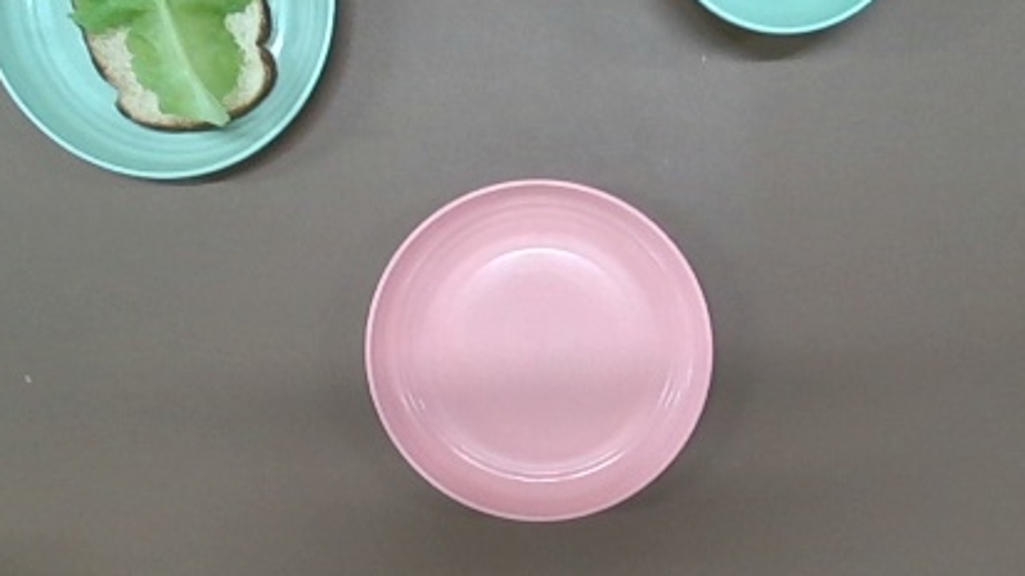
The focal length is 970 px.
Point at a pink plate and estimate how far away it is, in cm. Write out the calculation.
Position in the image: (542, 351)
Edges: (383, 273), (694, 428)
Size in the image = √((694 − 383)² + (428 − 273)²) = 347 px
Physical size ≈ 20.0 cm
Distance = focal length × physical size ÷ size in the image = 970 × 20.0 ÷ 347 = 55.9 cm
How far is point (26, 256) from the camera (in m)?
0.573
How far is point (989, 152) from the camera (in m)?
0.551
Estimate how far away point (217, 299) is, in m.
0.575
